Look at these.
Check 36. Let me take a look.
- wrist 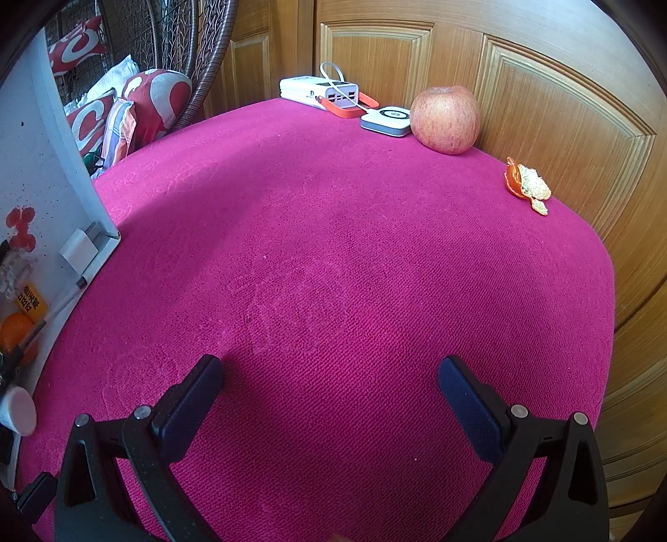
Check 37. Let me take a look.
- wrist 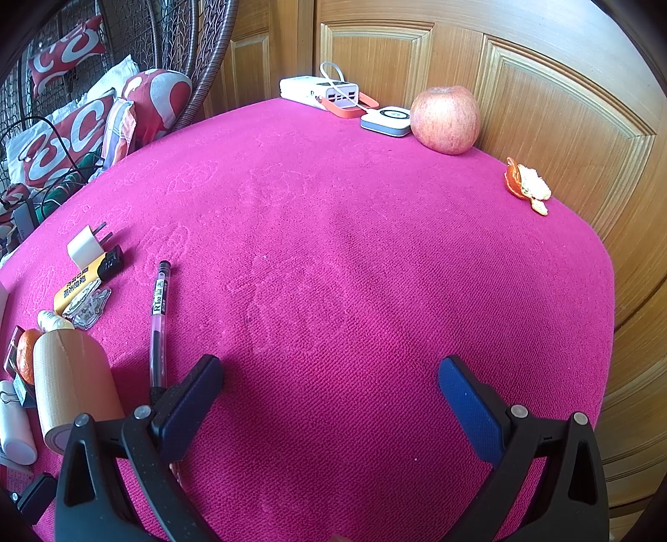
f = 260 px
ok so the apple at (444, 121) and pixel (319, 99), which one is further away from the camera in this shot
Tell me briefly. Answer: Probably pixel (319, 99).
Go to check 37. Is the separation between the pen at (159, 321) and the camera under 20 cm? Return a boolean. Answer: true
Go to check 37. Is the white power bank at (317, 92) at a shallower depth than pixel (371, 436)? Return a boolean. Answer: false
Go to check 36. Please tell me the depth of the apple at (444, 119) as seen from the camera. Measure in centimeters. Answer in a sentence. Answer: The apple at (444, 119) sits about 20.5 cm away.
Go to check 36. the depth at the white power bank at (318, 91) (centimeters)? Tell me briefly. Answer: Around 30.9 cm.
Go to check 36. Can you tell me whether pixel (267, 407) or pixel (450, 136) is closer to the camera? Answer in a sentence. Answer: Pixel (267, 407) sits closer.
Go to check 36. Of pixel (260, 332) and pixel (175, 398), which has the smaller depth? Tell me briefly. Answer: Pixel (175, 398).
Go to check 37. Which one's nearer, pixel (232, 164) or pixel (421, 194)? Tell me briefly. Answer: pixel (421, 194)
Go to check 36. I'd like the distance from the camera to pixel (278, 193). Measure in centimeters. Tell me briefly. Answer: 19.0 cm.
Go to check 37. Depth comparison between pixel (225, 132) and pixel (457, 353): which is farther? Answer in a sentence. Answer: It would be pixel (225, 132).
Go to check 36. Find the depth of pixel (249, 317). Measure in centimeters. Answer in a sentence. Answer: That's 12.6 cm.
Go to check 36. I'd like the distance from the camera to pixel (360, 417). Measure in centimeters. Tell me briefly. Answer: Approximately 9.8 cm.
